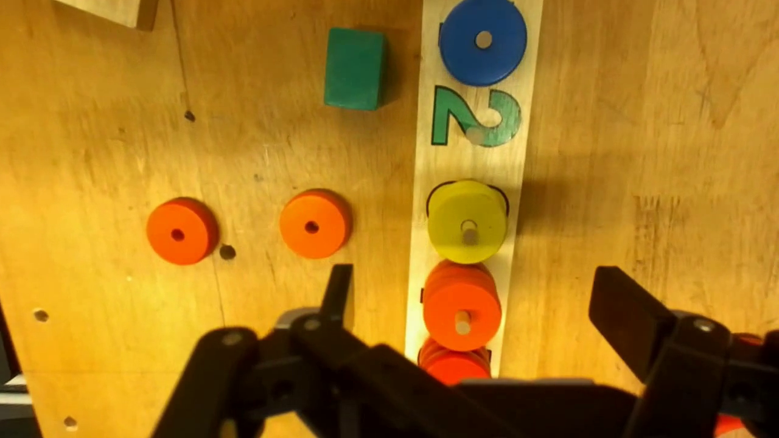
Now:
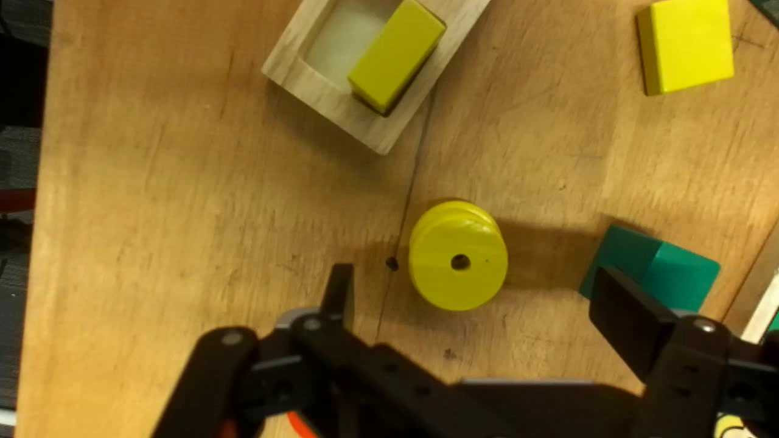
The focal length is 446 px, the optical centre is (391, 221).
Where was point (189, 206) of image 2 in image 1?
[38, 110]
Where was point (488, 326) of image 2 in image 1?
[279, 148]
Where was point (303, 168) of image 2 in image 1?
[99, 58]
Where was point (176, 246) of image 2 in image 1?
[41, 142]
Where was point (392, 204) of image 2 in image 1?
[171, 68]
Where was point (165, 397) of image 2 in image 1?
[79, 256]
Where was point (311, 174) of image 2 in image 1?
[106, 61]
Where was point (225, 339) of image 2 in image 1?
on the gripper
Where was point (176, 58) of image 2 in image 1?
out of view
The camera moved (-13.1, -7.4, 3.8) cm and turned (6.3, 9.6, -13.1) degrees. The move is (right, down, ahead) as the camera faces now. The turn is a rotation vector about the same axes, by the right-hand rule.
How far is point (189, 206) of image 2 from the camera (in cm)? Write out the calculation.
Match in image 1: (38, 110)
Lens distortion: small
Corrected for the turn = (38, 110) rotated by (-6.3, -9.6, 13.1) degrees = (-51, 52)
Shift in x = -51 - 189 = -240 px
Pixels from centre = -51 - 391 = -442 px
Depth = (focal length * move right - pixels from centre * move ahead) / shift = (446 * (-13.1) - (-442) * 3.8) / (-240) = (-5842.6 - (-1679.6)) / (-240) = -4163 / (-240) = 17.3 cm
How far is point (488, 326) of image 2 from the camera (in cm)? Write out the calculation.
Match in image 1: (279, 148)
Lens distortion: small
Corrected for the turn = (279, 148) rotated by (-6.3, -9.6, 13.1) degrees = (213, 162)
Shift in x = 213 - 488 = -275 px
Pixels from centre = 213 - 391 = -178 px
Depth = (focal length * move right - pixels from centre * move ahead) / shift = (446 * (-13.1) - (-178) * 3.8) / (-275) = (-5842.6 - (-676.4)) / (-275) = -5166.2 / (-275) = 18.8 cm
